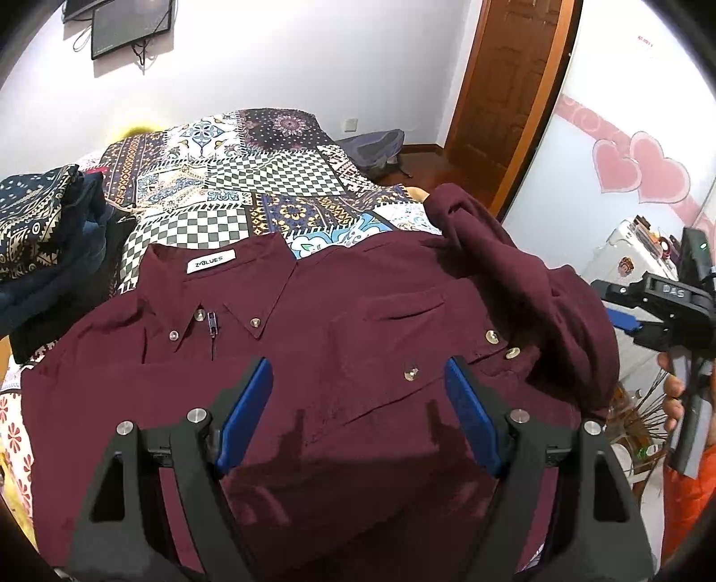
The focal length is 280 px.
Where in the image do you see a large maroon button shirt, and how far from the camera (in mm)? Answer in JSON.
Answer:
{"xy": [339, 340], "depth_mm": 198}

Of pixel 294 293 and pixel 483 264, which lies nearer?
pixel 483 264

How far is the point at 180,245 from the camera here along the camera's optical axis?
300mm

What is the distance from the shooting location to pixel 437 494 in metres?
0.124

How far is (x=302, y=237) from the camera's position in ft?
1.260

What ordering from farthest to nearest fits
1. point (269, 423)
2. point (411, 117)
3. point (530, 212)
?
point (411, 117) → point (530, 212) → point (269, 423)

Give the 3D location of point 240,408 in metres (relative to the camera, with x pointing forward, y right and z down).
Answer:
(0.077, -0.038, 0.039)

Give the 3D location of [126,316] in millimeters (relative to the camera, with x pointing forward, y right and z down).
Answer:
(212, -246, 29)

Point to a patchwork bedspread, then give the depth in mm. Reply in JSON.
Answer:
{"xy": [251, 178], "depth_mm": 468}

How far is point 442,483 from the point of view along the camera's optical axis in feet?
0.422

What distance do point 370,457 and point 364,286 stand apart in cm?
15.9

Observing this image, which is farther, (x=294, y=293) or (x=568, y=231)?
(x=568, y=231)

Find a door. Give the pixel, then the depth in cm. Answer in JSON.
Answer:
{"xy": [505, 90], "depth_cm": 128.1}

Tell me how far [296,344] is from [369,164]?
4.591ft

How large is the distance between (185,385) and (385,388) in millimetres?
168

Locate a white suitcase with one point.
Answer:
[635, 250]

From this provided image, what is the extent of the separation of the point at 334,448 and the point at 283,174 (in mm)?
522

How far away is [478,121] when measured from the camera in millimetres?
1586

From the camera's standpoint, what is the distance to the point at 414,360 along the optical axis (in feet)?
0.599

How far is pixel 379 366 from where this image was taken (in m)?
0.179

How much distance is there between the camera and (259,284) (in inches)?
11.07
